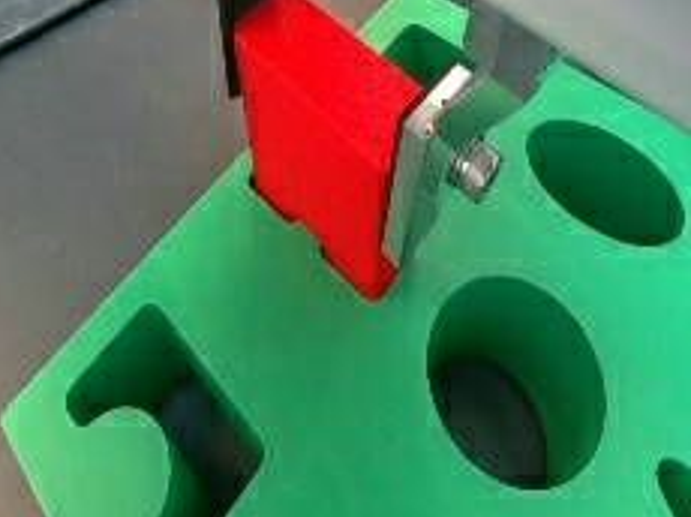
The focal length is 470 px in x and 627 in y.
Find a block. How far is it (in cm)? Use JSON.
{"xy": [313, 136], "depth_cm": 14.2}
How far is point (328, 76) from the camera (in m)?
0.138
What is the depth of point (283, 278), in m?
0.168
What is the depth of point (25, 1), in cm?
32.4
